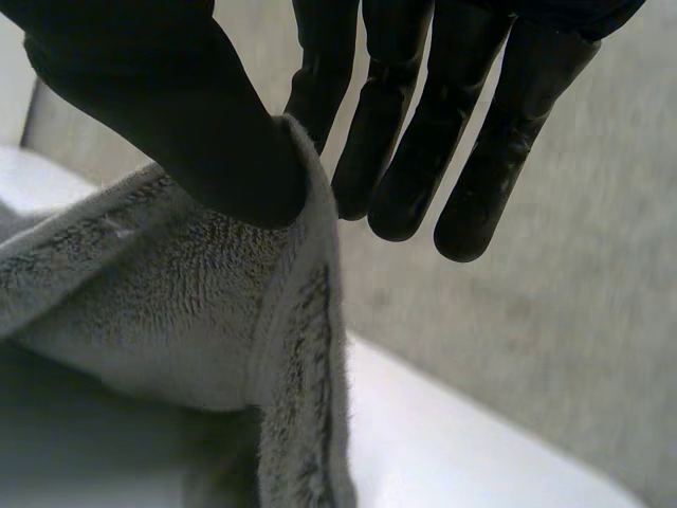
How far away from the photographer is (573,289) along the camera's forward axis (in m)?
0.55

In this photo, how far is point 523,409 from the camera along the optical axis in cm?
59.4

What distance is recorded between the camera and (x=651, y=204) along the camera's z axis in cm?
50.7

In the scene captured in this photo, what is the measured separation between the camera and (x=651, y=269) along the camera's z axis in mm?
517

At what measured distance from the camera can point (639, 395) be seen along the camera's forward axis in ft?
1.78

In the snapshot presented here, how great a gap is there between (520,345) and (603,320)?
0.11m

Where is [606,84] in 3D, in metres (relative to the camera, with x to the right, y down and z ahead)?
(0.333, -0.204, 0.506)

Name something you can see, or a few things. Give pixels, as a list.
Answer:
- towel [159,319]

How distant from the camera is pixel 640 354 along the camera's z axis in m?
0.54

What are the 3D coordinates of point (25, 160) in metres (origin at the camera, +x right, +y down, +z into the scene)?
(-0.569, -0.166, 0.761)

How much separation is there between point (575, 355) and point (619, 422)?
0.353 ft

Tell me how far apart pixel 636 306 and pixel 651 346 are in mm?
56

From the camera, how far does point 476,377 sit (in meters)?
0.61

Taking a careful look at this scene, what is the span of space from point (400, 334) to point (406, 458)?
0.674 ft

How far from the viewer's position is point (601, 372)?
1.814ft
